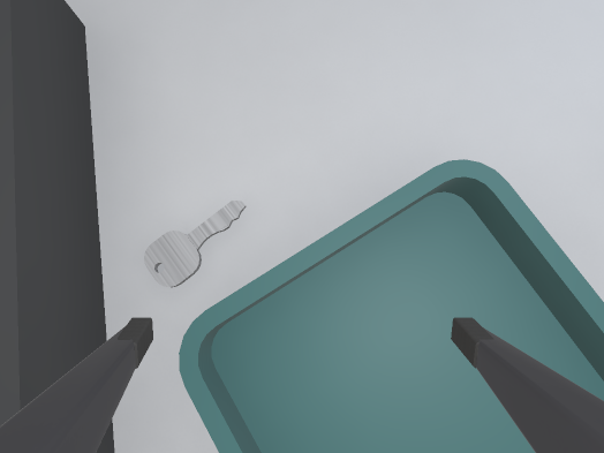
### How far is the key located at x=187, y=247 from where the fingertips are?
Looks like 0.062 m.

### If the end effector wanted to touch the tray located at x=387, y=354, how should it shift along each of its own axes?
0.033 m right, 0.021 m down and 0.019 m forward, relative to the hand.

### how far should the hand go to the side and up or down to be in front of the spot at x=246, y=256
Needs 0.020 m left and 0.010 m up to point at the spot at x=246, y=256.

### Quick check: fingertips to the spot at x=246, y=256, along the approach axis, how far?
It's 0.041 m.

